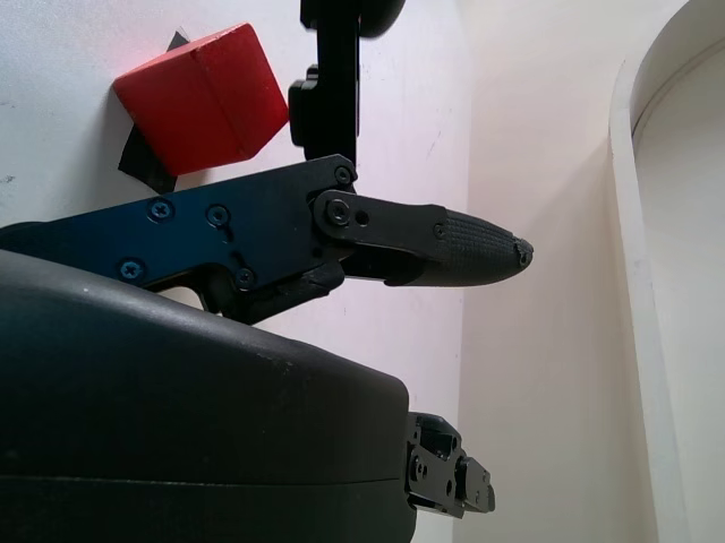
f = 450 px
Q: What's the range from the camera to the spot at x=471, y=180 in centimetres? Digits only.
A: 84.5
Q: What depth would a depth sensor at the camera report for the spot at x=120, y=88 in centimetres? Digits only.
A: 19.2
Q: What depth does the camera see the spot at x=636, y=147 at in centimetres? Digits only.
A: 89.7
